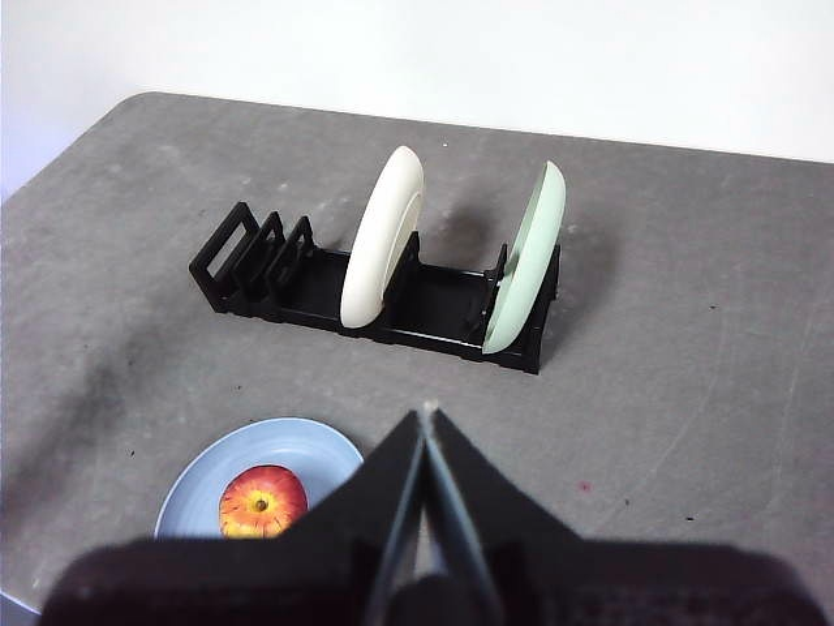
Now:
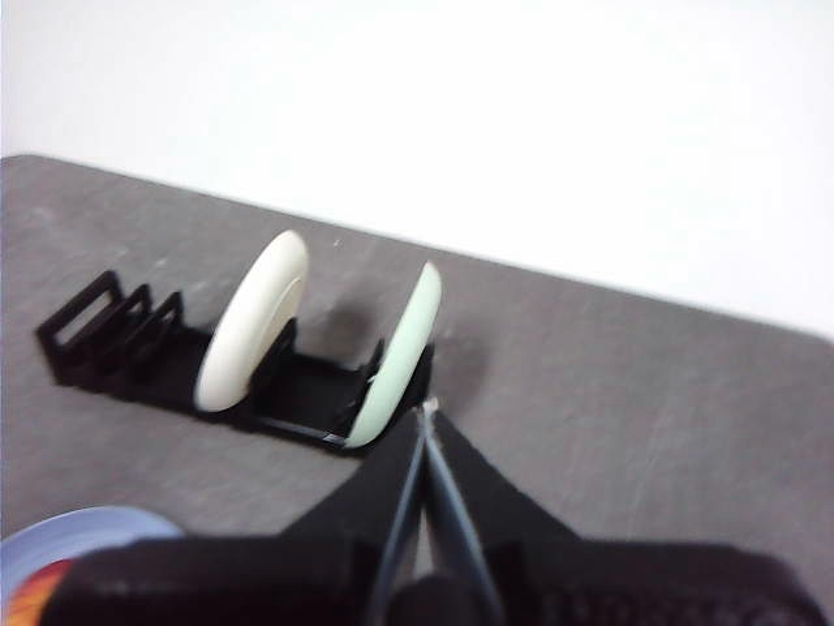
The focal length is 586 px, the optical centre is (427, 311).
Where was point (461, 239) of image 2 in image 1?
[578, 121]
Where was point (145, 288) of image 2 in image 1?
[275, 216]
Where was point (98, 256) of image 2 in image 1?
[226, 186]
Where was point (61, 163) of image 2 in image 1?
[176, 97]
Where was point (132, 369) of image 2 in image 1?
[277, 294]
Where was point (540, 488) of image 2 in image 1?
[683, 381]
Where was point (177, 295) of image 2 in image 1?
[306, 219]
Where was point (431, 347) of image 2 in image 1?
[558, 247]
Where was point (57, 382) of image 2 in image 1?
[215, 310]
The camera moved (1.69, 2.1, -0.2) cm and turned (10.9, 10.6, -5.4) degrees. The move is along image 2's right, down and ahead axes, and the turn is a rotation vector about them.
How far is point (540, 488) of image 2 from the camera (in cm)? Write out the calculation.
In image 1: (683, 381)
Lens distortion: small
Without the rotation = (683, 381) rotated by (-10.9, -10.6, 5.4) degrees = (558, 509)
Shift in y = 509 - 488 = 21 px
Pixels from centre = 509 - 311 = 198 px
Depth = (focal length · move down - pixels from centre · move ahead) / shift = (586 · 2.1 - 198 · (-0.2)) / 21 = (1230.6 - (-39.6)) / 21 = 1270.2 / 21 = 60.5 cm
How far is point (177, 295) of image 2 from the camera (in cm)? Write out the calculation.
In image 1: (306, 219)
Lens distortion: small
Without the rotation = (306, 219) rotated by (-10.9, -10.6, 5.4) degrees = (194, 313)
Shift in y = 313 - 295 = 18 px
Pixels from centre = 313 - 311 = 2 px
Depth = (focal length · move down - pixels from centre · move ahead) / shift = (586 · 2.1 - 2 · (-0.2)) / 18 = (1230.6 - (-0.4)) / 18 = 1231 / 18 = 68.4 cm
